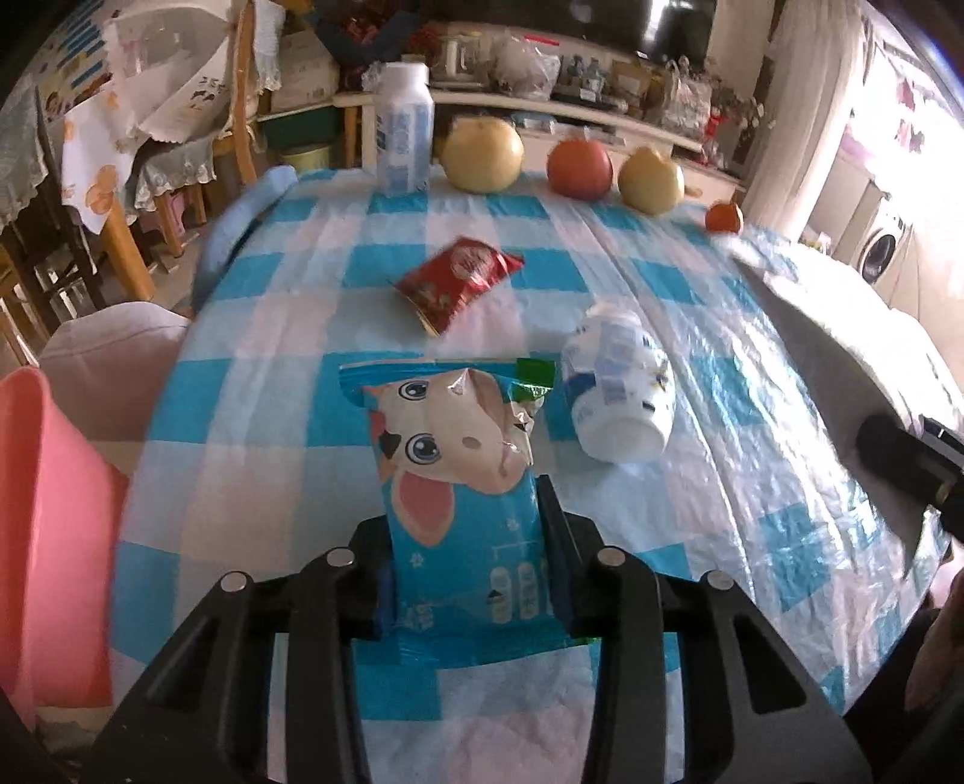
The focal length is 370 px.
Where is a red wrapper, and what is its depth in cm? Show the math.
Location: (461, 281)
Edge pixels: (415, 311), (493, 246)
Size in the image = sqrt((493 - 415)^2 + (311 - 246)^2) = 102 px
Real size: about 5.8 cm
Depth = focal length * real size / size in the image = 370 * 5.8 / 102 = 21.0 cm
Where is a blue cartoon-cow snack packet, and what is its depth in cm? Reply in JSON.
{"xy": [458, 459], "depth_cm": 9.8}
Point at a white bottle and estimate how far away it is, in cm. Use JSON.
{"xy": [621, 392], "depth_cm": 14.5}
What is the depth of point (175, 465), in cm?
13.3
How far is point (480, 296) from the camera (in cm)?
22.4
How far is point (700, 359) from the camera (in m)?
0.213
